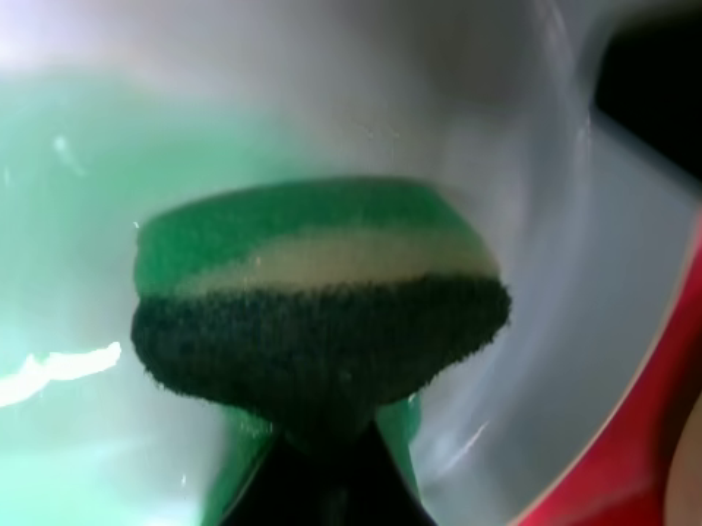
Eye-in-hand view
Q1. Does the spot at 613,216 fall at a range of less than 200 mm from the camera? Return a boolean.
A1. True

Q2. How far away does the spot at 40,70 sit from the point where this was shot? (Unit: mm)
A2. 63 mm

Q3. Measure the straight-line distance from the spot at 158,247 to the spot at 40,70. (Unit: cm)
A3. 3.0 cm

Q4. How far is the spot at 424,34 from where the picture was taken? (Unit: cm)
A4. 7.8 cm

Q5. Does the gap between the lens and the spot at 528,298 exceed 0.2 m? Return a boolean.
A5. False

